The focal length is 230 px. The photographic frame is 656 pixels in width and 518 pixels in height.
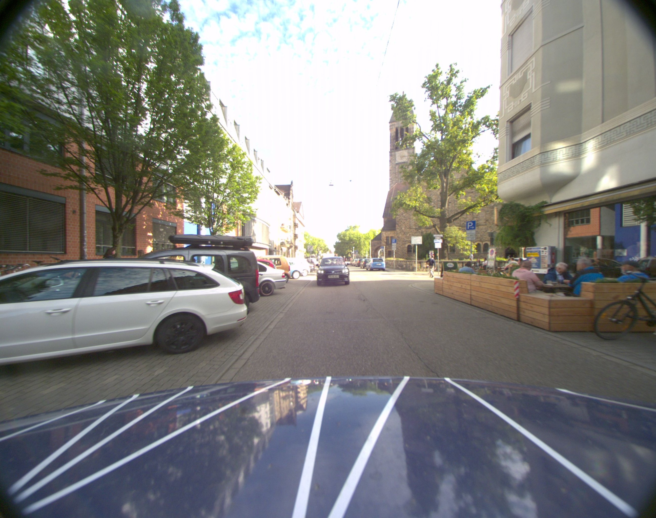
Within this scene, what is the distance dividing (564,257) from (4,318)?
1341 cm

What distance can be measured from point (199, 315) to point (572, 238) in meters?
11.7

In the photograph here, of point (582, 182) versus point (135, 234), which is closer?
point (582, 182)

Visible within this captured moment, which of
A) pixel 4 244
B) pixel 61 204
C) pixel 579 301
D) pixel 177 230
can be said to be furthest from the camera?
pixel 177 230

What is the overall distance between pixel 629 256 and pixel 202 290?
10.9 metres

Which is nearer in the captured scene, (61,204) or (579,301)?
(579,301)

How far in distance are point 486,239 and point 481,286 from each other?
36.7 m

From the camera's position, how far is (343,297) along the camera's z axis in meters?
9.60

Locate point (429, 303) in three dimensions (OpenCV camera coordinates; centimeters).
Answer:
(348, 146, 800)

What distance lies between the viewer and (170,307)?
354cm

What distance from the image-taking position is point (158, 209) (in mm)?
15655

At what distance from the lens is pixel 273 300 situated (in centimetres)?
892

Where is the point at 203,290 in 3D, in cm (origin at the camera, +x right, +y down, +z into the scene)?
(-208, 48, 383)

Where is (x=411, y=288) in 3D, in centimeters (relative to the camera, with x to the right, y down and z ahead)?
(428, 138, 1193)

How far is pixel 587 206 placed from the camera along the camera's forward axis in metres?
7.15

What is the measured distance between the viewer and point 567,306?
4517 millimetres

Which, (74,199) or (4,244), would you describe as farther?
(74,199)

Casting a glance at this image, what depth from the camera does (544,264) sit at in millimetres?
8438

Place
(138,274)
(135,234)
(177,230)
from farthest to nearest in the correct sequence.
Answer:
(177,230)
(135,234)
(138,274)

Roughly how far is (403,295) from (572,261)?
5.92 m

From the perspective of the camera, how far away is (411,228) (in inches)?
1619

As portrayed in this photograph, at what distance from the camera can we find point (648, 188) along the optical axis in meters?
5.81

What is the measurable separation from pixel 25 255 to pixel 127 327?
10.7m
